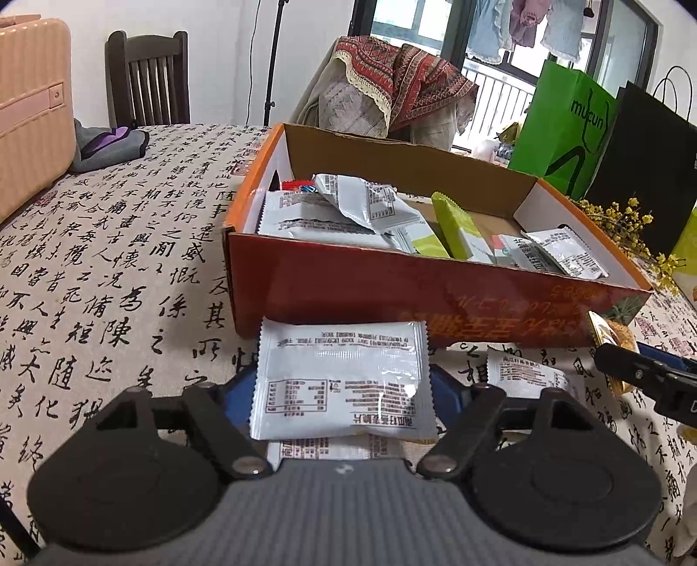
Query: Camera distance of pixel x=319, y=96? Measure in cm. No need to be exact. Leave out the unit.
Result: 96
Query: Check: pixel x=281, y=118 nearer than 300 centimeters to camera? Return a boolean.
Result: true
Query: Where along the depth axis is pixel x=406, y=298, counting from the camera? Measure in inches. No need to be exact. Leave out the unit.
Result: 6
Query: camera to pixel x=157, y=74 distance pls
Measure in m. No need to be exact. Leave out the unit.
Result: 0.66
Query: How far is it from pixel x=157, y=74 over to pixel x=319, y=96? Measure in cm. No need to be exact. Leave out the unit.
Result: 54
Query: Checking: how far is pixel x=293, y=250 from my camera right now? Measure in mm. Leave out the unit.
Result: 138
